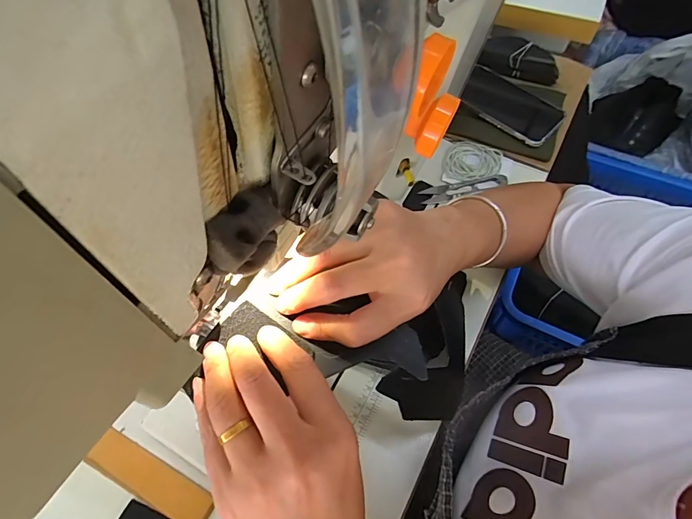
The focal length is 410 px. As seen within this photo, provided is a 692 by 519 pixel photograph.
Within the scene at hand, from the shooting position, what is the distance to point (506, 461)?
0.981ft

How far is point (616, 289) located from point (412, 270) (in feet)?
0.62

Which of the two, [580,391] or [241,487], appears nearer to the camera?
[241,487]

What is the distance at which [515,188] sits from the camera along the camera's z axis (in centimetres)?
42.0

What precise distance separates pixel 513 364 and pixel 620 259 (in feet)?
1.02

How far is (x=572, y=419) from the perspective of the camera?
10.89 inches

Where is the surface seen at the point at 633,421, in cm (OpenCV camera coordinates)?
(17.1, 9.7, 24.4)

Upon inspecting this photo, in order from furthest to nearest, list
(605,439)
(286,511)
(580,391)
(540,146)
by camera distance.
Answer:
(540,146)
(580,391)
(605,439)
(286,511)

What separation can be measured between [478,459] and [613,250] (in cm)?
20.1

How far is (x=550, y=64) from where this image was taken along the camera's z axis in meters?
0.61

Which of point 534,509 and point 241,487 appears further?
point 534,509

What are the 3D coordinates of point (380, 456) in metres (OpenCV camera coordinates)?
(0.033, 0.190, 0.394)

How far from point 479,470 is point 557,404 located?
77 mm

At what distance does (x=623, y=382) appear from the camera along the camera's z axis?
262 mm

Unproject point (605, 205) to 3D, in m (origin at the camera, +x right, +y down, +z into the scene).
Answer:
(0.233, -0.048, 0.368)

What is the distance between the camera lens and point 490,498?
0.29 m

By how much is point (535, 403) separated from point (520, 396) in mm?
14

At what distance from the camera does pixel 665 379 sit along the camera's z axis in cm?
24.3

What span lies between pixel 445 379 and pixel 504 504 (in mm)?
111

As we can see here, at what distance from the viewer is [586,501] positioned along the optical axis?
0.23 meters

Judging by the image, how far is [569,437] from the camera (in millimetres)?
273

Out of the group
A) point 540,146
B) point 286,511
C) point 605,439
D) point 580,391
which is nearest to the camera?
point 286,511

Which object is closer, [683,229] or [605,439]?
[605,439]
